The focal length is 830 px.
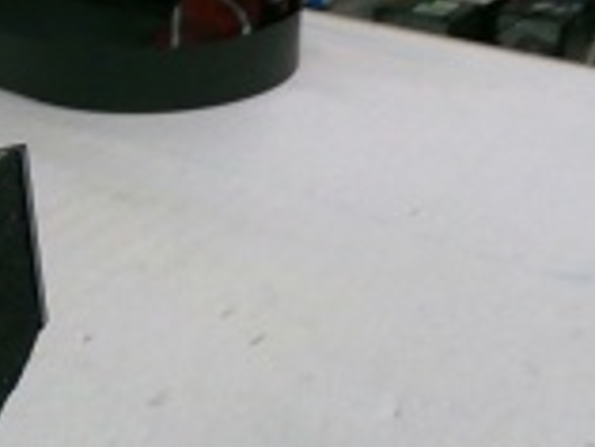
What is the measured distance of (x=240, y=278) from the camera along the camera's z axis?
0.246 m

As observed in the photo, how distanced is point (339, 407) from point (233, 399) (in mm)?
25

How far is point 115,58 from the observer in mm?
345

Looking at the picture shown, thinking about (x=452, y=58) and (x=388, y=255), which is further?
(x=452, y=58)

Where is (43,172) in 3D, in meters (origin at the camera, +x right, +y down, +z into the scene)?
(-0.094, -0.019, 0.303)

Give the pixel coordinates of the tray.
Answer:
(51, 35)

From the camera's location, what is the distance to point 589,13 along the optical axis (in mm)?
1864

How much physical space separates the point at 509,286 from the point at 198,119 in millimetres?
164

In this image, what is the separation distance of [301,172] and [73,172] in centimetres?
8.5

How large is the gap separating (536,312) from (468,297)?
19 millimetres

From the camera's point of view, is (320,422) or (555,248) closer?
(320,422)

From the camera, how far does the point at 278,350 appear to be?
215 millimetres

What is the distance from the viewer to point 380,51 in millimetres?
443

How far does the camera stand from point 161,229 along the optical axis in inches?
10.65

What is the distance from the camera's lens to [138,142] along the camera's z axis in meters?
0.331

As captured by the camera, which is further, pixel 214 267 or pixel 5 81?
pixel 5 81

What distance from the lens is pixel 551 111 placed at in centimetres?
36.9

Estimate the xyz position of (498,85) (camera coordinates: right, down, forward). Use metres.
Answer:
(0.098, -0.068, 0.398)
